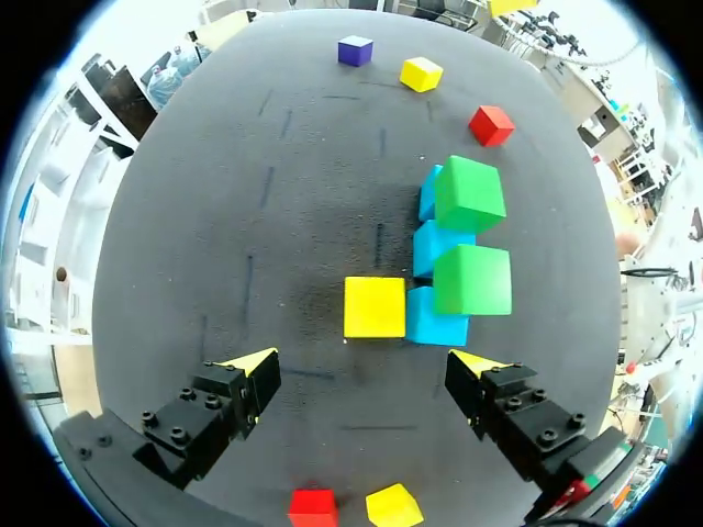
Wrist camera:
The distance between the lens and the spot at pixel (339, 184) is 15.7 centimetres.
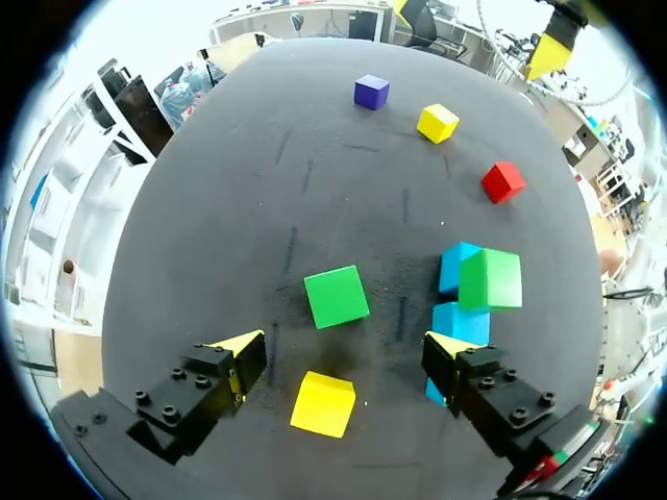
The distance between the lens and the loose green cube near (337, 296) is 11.8 centimetres.
